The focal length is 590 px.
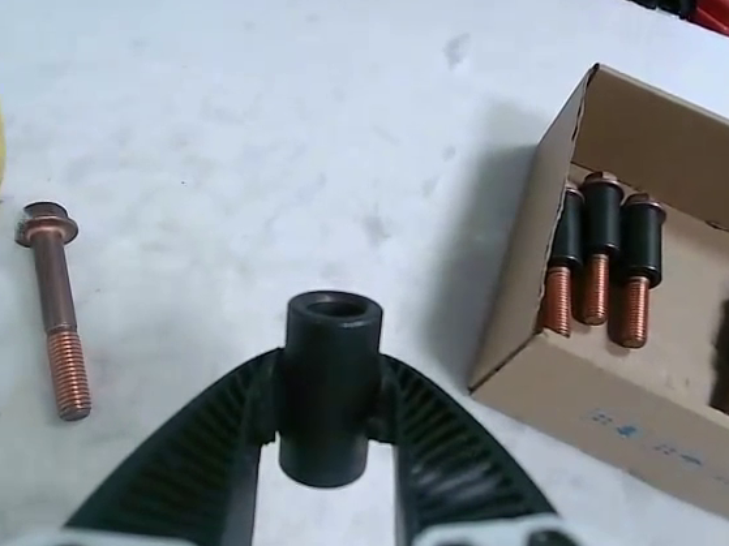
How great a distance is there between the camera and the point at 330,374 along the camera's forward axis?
0.116 meters

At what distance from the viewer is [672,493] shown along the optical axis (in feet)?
0.643

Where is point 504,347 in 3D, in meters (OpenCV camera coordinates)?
(0.043, 0.023, 0.184)

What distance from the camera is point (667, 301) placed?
0.796 feet

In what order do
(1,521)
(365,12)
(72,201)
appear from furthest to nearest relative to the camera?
(365,12), (72,201), (1,521)

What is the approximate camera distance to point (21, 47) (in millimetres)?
262

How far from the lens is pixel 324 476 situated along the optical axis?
0.401 ft

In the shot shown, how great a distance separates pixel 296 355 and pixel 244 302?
101 millimetres

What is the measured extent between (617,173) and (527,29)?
128 millimetres

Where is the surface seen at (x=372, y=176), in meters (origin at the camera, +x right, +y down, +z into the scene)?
(0.003, -0.042, 0.260)

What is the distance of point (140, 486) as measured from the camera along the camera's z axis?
0.088 metres

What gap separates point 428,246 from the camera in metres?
0.244

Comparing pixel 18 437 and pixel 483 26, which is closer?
pixel 18 437

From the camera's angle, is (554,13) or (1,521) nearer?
(1,521)

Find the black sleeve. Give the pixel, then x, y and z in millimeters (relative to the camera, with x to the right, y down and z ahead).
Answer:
(325, 352), at (-8, 16, 115)

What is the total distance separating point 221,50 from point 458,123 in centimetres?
12.1

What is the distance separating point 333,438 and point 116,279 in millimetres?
127

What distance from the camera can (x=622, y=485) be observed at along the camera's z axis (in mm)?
196
